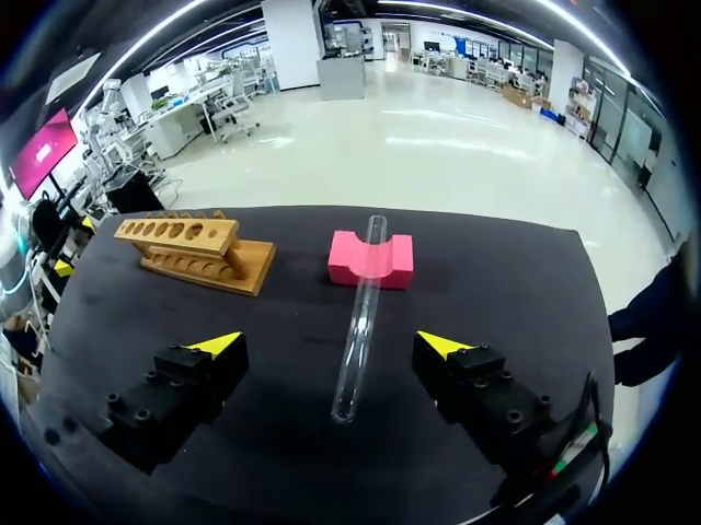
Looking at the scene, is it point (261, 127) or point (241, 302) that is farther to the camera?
point (261, 127)

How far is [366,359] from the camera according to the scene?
190mm

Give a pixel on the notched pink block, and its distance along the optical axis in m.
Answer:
(371, 259), 0.228 m

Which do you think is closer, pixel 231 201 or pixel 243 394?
pixel 243 394

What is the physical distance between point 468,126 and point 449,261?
3.091m

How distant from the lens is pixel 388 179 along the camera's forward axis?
1679mm

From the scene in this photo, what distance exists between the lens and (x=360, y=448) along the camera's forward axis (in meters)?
0.140

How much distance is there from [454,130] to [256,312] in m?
2.928

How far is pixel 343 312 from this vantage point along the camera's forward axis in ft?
0.726

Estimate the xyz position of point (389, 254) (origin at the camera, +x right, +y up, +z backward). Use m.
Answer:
(0.051, 0.000, -0.221)

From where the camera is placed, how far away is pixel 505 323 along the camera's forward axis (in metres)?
0.188

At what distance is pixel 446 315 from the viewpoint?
205 mm

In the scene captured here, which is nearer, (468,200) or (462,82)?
(468,200)

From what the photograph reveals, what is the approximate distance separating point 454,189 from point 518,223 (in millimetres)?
1514

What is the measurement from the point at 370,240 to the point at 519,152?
3.039m

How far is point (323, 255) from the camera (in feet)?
0.874

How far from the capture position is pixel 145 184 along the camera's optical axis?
4.600ft

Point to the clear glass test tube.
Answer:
(359, 318)

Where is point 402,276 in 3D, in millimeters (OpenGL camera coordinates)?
(62, -20, -210)
